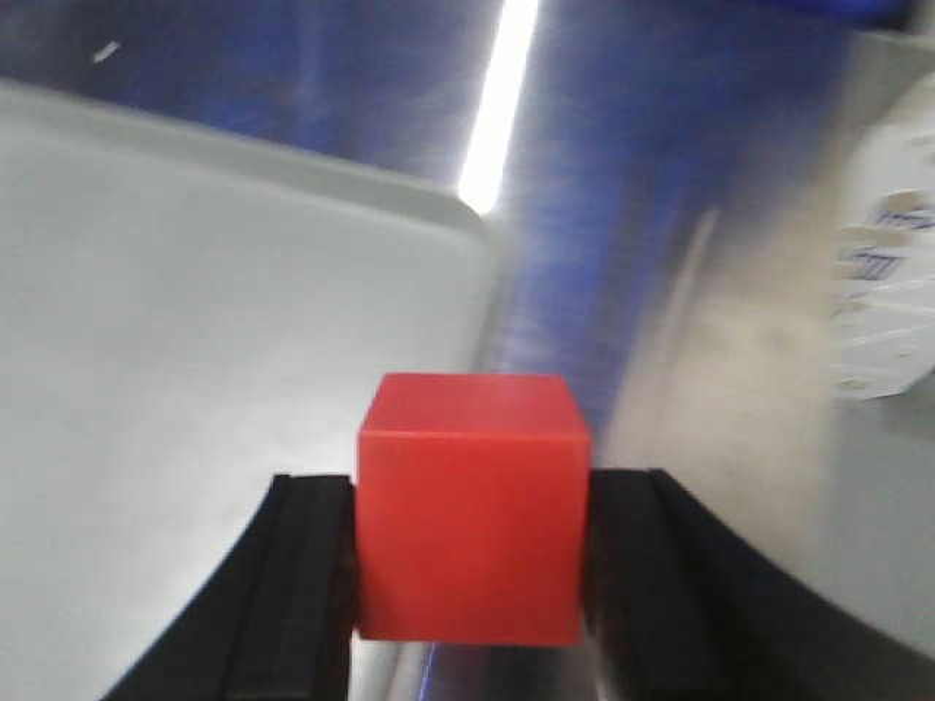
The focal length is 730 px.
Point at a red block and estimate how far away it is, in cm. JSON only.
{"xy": [475, 463], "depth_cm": 10.2}
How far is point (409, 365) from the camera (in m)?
0.267
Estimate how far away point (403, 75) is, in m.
0.320
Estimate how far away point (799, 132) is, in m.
0.318
